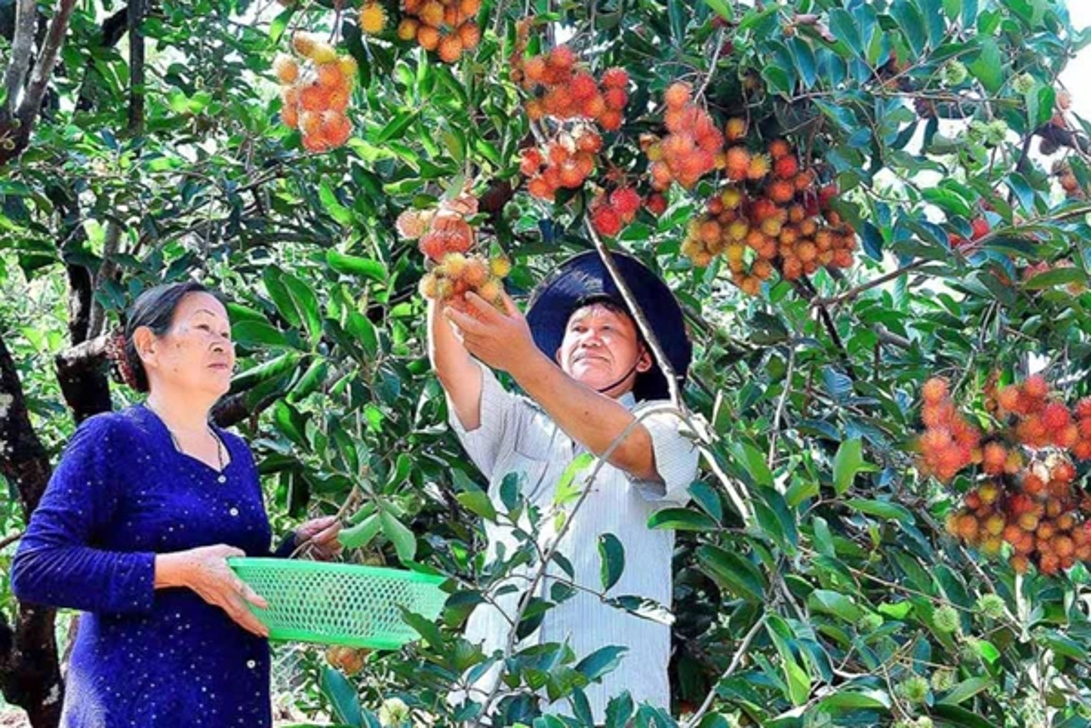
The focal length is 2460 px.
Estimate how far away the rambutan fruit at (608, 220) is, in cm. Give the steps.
Opposite edges: (606, 204), (606, 236)
True span ~ 5.9 cm
Apparent span = 236 - 204 = 32 px
Depth = focal length * true span / apparent span = 2460 * 5.9 / 32 = 453.6 cm
